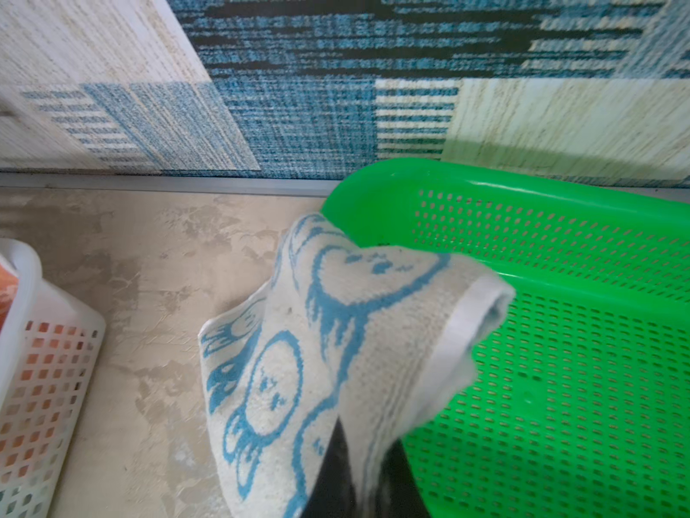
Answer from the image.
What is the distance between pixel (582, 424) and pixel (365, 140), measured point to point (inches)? 11.8 inches
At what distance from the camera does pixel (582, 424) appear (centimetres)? 22.1 centimetres
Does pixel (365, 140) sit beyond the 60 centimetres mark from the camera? no
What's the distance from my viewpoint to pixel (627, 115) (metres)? 0.231 metres
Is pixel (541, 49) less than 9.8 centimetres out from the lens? no
